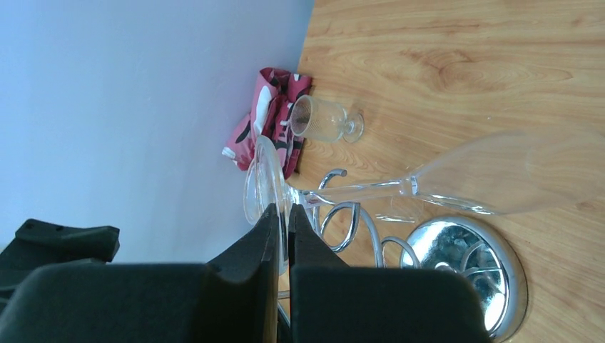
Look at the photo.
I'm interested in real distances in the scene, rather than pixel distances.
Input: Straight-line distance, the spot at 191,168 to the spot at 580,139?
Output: About 0.738 m.
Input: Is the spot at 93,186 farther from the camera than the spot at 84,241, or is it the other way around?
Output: The spot at 93,186.
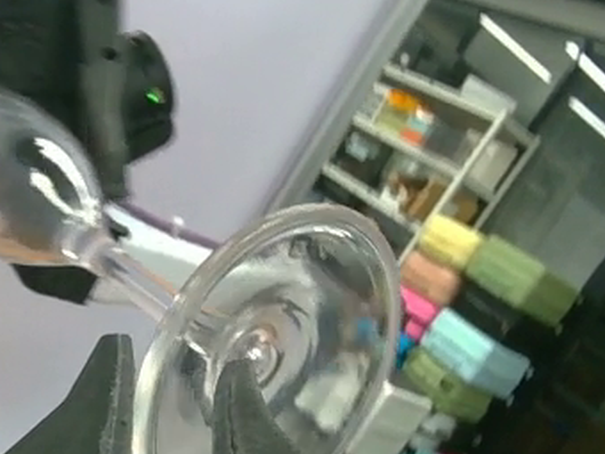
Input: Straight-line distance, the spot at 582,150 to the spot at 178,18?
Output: About 4.345 m.
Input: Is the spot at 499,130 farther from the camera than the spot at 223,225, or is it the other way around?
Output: The spot at 499,130.
